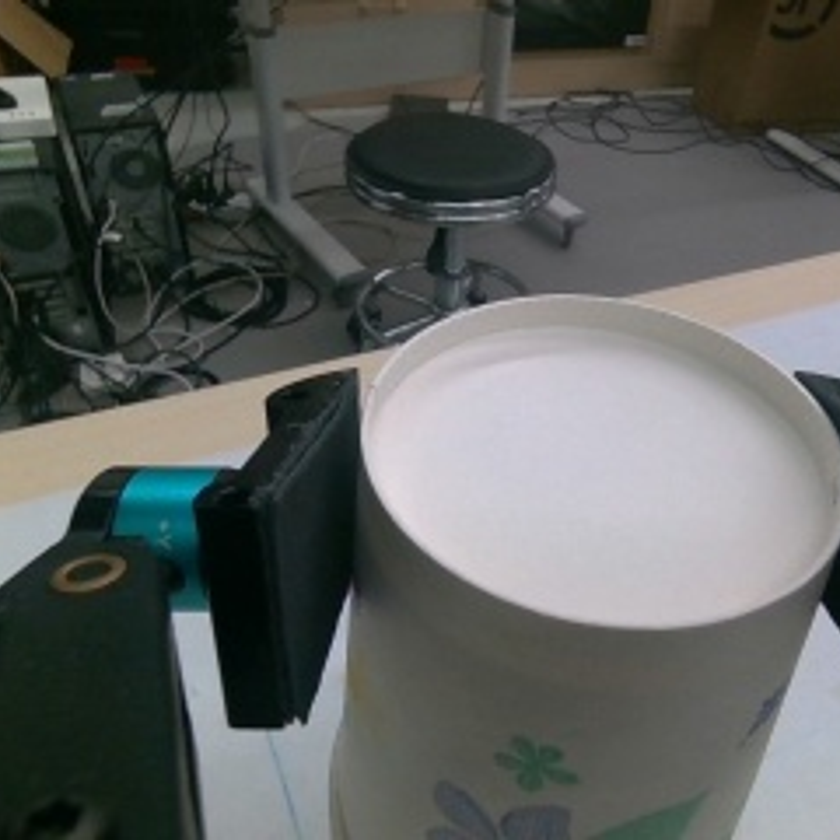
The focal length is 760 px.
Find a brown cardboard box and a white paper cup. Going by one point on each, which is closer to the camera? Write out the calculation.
Brown cardboard box: pixel (792, 54), depth ≈ 238.0 cm
White paper cup: pixel (607, 484), depth ≈ 8.9 cm
Depths: 8.9 < 238.0
Closer: white paper cup
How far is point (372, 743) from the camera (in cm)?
9.8
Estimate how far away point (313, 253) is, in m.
1.57
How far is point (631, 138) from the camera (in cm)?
241.9
